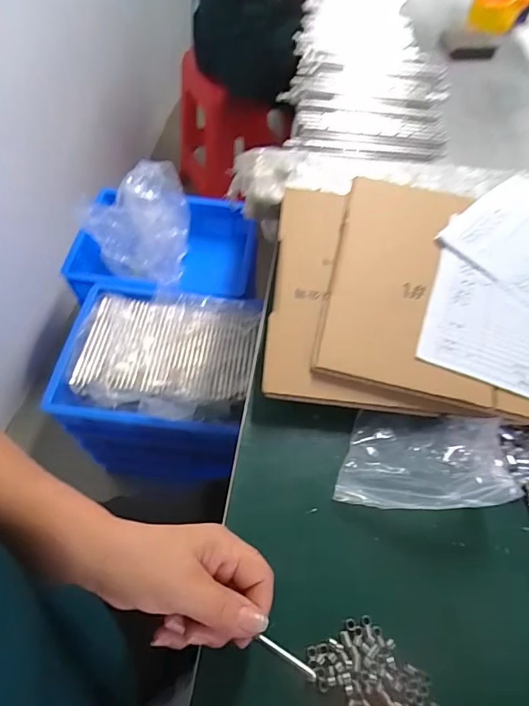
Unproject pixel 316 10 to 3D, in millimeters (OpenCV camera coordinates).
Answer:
(114, -753, 905)

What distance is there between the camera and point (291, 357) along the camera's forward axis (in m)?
0.40

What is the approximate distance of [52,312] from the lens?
135.2 cm

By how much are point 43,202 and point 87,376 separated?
64.4cm

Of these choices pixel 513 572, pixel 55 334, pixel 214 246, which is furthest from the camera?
pixel 55 334

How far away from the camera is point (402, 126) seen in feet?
1.96

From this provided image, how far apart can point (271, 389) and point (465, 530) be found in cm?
20.8

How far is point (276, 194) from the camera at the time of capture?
52.0cm

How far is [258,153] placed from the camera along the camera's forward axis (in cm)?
56.7

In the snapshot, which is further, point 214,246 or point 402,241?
point 214,246

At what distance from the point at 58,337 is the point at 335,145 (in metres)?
1.18

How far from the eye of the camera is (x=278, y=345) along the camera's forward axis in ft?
1.34

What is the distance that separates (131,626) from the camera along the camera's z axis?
0.41m

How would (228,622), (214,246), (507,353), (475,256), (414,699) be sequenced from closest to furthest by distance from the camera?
(228,622) < (414,699) < (507,353) < (475,256) < (214,246)

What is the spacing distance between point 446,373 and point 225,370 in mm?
470

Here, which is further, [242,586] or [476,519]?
[476,519]

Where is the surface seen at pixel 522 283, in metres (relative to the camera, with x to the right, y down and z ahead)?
(0.275, -0.074, 0.439)

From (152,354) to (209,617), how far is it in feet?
2.03

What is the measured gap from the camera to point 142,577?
0.26m

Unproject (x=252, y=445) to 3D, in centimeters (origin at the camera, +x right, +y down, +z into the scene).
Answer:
(-1.1, 8.6, 38.2)

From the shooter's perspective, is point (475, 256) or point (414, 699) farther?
point (475, 256)

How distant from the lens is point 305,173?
0.54m

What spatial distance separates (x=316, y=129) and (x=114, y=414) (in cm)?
57.7
